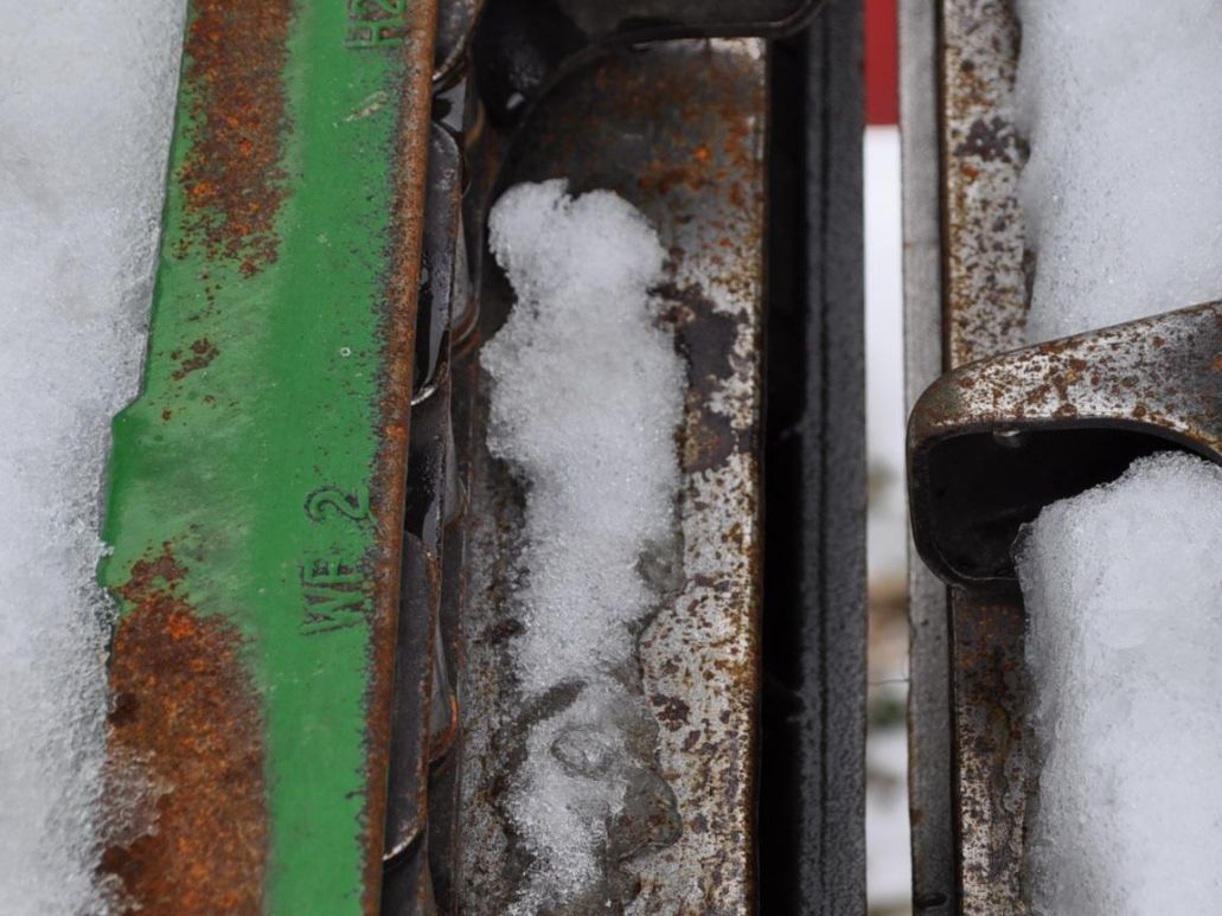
Q: From this vantage point, how far off is the ice crust near (578, 508)? A rough figure will do. Write numbers in words.
A: fifty-seven centimetres
Q: Quick sanity check: the spot at pixel (803, 319) more than 120 centimetres out from the camera? (Y/N)
A: N
Q: Find the depth of the spot at pixel (968, 185). A rough figure will do. Write numbers in words.
A: sixty centimetres
Q: What's the distance from my viewpoint to the spot at pixel (416, 43)? A rough figure will do. Write numbers in words.
A: fifty-two centimetres
Q: Can you tell how far the spot at pixel (110, 789) is from the camera? A rough figure will do. Write numbers in words.
A: forty-eight centimetres
Q: Using depth, how far is the spot at pixel (110, 789) from the ice crust near (578, 508)? A rough figure will do. Write numbers in words.
A: twelve centimetres
